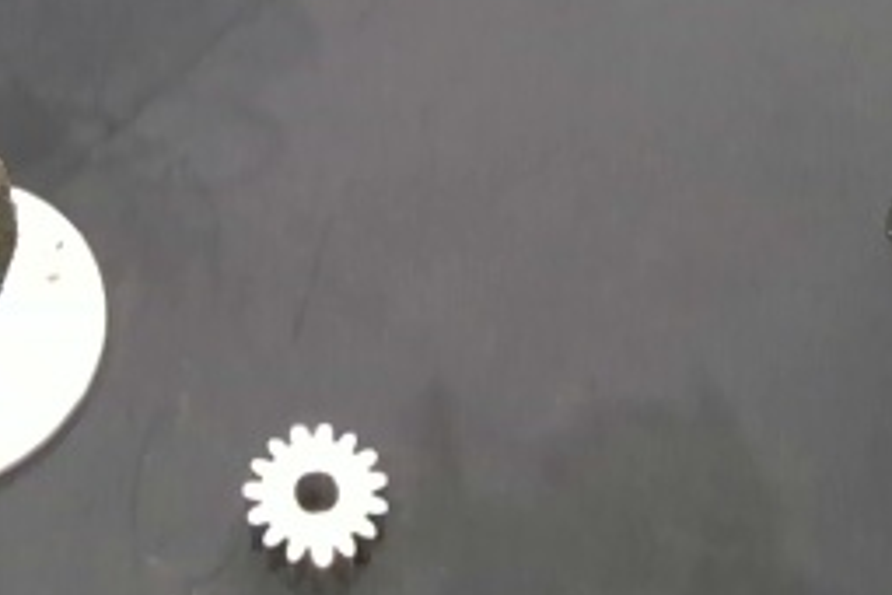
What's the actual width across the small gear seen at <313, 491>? 1.8 inches
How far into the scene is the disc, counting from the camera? 17.8 inches
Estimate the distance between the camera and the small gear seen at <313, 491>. 16.5 inches
